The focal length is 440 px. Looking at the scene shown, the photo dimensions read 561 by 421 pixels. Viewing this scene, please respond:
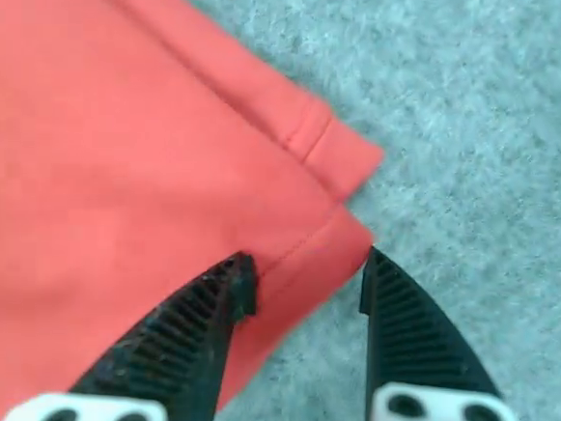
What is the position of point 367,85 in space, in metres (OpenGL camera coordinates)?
(0.026, 0.037, -0.130)

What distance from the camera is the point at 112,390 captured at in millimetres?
83

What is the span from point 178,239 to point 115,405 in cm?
6.6

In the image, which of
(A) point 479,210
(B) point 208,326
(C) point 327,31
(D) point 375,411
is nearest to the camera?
(D) point 375,411

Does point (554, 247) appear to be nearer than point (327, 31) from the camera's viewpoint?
No

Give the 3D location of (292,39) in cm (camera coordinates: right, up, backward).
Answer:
(0.3, 4.9, -12.4)

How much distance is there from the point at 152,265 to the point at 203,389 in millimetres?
56

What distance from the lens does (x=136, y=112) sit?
123 millimetres

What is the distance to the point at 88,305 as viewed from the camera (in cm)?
14.2

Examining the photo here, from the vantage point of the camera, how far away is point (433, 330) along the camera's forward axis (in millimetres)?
96

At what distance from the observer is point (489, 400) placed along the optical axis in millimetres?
78

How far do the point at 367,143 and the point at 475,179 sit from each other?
4.1cm

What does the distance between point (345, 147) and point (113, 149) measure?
2.65 inches

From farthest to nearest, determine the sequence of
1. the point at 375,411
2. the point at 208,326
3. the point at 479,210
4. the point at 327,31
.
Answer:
the point at 479,210 → the point at 327,31 → the point at 208,326 → the point at 375,411

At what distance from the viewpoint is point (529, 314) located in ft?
0.55

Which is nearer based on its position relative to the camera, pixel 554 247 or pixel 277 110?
pixel 277 110

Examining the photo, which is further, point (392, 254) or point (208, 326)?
point (392, 254)

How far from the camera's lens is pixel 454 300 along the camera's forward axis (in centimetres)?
16.1

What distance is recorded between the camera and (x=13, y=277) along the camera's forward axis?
0.14 meters

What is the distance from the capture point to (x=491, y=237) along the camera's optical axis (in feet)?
0.50

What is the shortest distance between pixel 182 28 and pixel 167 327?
3.03 inches

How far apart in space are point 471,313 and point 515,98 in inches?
3.06

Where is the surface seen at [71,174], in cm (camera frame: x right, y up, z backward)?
(-6.1, 1.1, -12.8)
